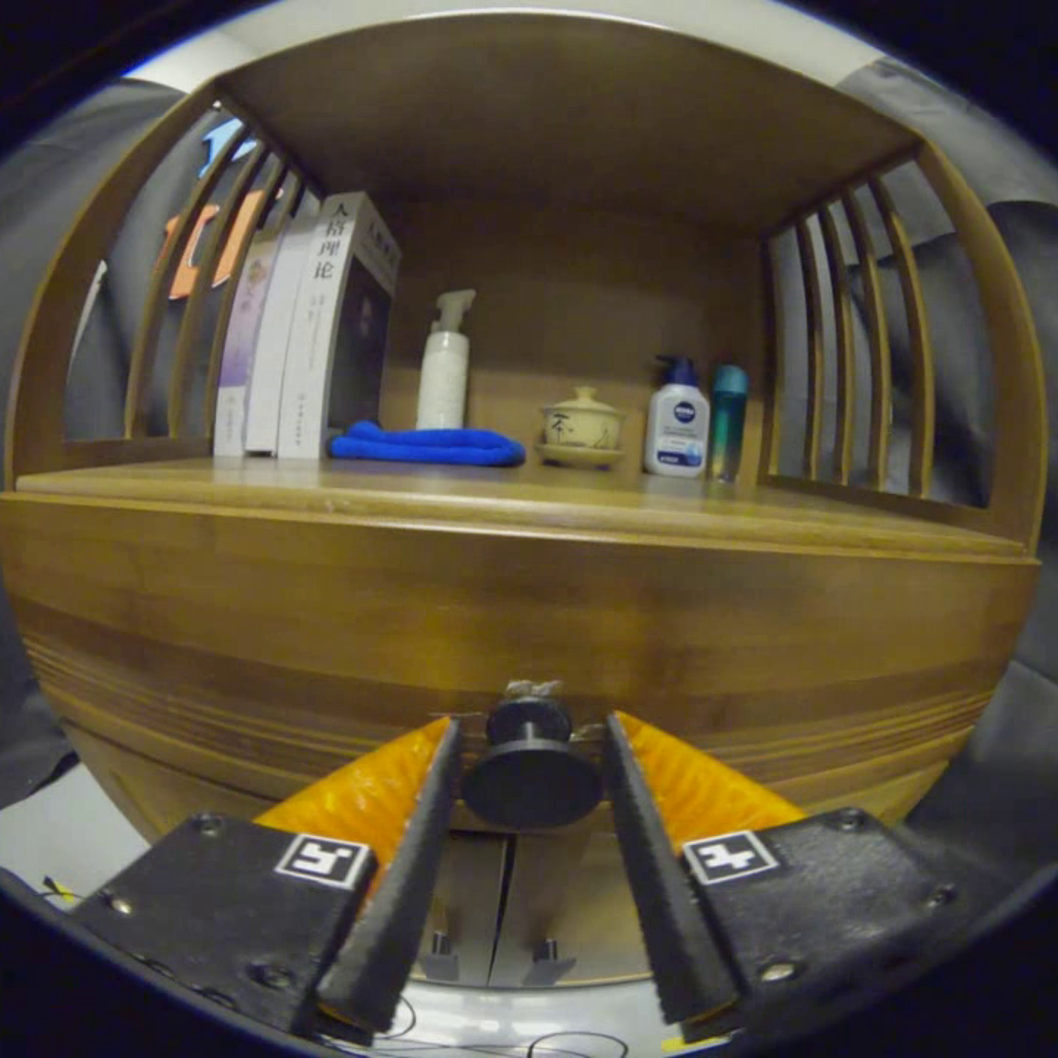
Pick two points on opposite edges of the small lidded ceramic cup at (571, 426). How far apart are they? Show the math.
Actual size ≈ 6.8 cm
Edge pixels: (543, 424), (621, 430)
Size in pixels = sqrt((621 - 543)^2 + (430 - 424)^2) = 78 px
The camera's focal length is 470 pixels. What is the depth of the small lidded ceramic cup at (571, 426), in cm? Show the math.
Depth = focal length * actual size / size in pixels = 470 * 6.8 / 78 = 41.0 cm
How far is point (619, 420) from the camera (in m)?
0.40
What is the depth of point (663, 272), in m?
0.43
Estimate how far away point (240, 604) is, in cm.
12.5
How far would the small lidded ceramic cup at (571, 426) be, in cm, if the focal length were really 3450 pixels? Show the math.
Depth = focal length * actual size / size in pixels = 3450 * 6.8 / 78 = 300.8 cm
